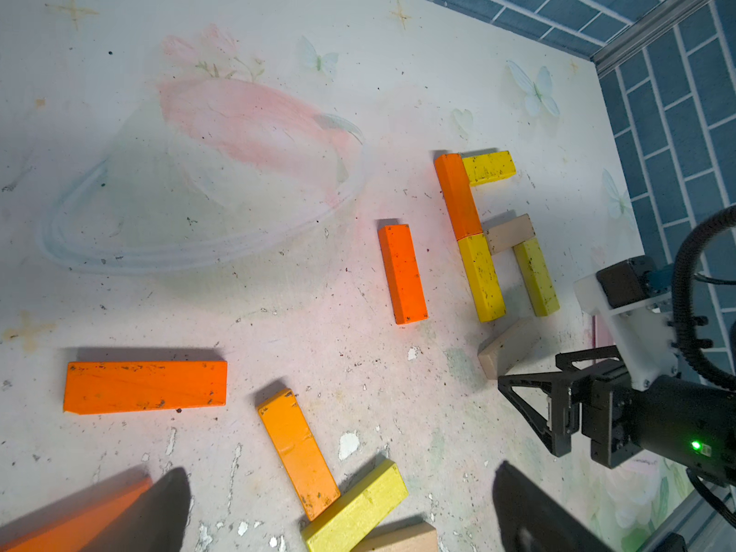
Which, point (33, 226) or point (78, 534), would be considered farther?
point (33, 226)

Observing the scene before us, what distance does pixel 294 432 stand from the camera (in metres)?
0.22

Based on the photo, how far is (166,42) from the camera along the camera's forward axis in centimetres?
24.1

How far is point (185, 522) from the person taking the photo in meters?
0.08

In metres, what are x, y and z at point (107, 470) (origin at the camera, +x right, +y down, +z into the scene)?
(-0.162, 0.113, 0.172)

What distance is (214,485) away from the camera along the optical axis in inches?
7.84

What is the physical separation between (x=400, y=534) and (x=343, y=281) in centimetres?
20.6

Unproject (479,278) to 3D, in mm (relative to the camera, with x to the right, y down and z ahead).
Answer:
(117, 4, 343)

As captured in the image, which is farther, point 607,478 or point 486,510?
point 607,478

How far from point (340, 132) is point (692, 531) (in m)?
0.71

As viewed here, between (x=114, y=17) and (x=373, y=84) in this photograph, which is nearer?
(x=114, y=17)

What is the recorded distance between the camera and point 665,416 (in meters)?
0.23

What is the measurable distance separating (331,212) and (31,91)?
218 mm

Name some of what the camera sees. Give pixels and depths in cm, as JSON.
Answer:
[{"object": "tan bar", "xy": [511, 234], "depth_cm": 38.7}, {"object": "orange bar", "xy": [457, 194], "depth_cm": 35.2}]

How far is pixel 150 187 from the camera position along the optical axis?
8.47 inches

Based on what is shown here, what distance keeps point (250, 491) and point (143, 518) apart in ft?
0.57

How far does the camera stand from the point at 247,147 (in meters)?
0.26

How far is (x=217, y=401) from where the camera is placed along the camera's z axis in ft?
0.65
